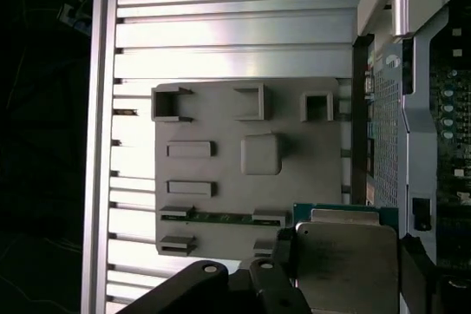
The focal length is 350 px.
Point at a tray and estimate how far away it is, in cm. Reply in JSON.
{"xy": [247, 159], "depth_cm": 25.2}
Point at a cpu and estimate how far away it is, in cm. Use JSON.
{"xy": [346, 271], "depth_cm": 12.2}
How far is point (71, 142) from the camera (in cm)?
137.8
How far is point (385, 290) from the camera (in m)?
0.118
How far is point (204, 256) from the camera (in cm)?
38.1
